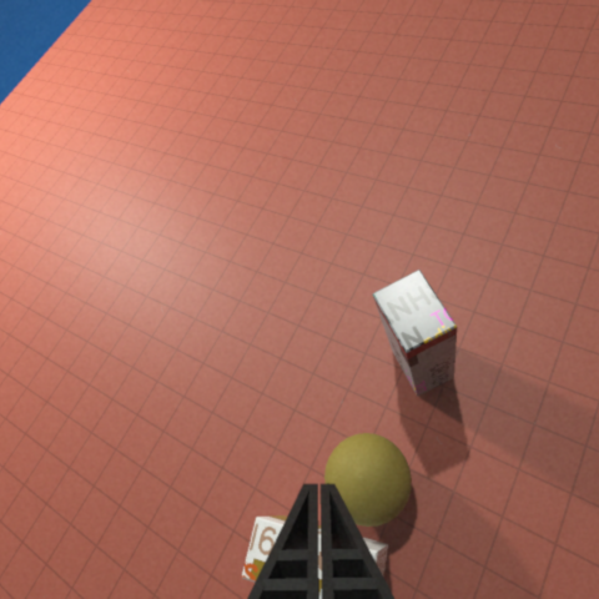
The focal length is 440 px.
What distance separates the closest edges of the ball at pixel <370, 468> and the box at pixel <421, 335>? 3.3 cm
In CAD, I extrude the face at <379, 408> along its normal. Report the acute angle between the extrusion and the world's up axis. 0 deg
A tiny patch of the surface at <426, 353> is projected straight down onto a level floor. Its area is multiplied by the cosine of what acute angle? 90 deg
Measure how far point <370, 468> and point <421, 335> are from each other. 7.6 cm
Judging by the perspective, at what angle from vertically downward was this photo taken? 30 deg
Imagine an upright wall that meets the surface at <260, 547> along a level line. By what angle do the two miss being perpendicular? 0 deg
